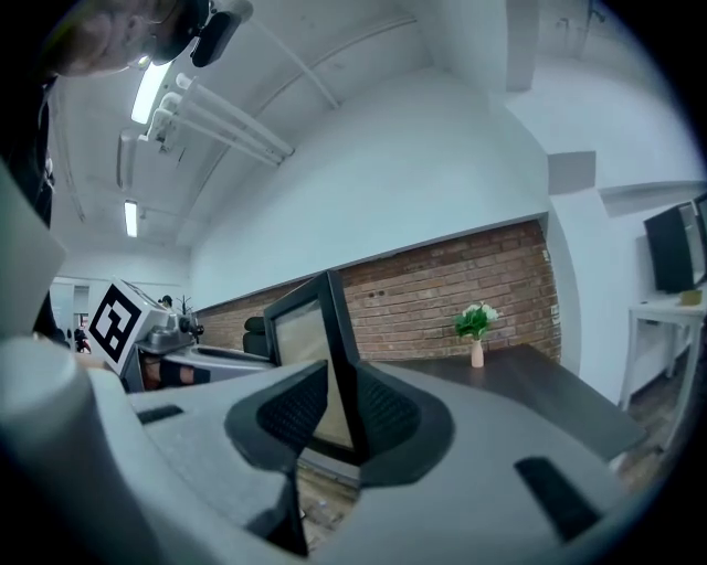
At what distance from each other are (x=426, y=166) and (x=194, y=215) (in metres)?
3.665

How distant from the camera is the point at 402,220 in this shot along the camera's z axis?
90.5 cm

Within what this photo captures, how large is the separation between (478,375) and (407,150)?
1.320 m

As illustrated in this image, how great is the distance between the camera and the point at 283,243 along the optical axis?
141.3 cm

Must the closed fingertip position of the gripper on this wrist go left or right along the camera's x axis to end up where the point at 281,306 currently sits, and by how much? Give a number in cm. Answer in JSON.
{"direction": "left", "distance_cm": 4.8}

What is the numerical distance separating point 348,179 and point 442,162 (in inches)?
25.19

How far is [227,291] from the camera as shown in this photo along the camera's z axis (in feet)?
6.554

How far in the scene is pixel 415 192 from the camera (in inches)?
34.10

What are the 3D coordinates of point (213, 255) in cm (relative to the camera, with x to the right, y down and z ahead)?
(-218.7, -46.7, 235.5)

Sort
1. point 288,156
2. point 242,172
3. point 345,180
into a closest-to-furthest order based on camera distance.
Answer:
1. point 345,180
2. point 288,156
3. point 242,172

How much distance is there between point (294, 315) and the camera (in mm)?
131

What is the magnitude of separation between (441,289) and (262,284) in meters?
1.523

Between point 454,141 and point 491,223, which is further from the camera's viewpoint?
point 454,141

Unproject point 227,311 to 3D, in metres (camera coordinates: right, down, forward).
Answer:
(-1.819, 0.438, 2.256)

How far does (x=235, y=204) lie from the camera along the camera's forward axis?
203.9 centimetres

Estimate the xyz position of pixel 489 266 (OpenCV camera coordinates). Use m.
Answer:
(0.812, -0.095, 0.766)

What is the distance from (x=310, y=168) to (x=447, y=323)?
1.615 m

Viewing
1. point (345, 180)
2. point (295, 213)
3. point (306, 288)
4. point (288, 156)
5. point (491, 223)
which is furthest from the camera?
point (288, 156)

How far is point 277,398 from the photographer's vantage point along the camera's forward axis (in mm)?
62

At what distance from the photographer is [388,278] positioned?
42.13 inches

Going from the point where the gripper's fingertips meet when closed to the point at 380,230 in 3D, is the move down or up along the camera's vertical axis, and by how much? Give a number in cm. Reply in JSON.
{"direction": "up", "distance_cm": 37.6}

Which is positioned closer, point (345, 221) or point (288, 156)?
point (345, 221)

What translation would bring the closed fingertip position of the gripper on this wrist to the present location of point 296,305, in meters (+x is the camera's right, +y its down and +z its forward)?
(-0.032, -0.036, 0.023)

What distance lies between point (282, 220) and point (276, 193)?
367 millimetres

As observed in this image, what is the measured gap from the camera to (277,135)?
146.7 centimetres

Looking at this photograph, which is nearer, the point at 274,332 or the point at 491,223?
the point at 274,332

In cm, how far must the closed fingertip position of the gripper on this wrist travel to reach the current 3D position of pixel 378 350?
106.7
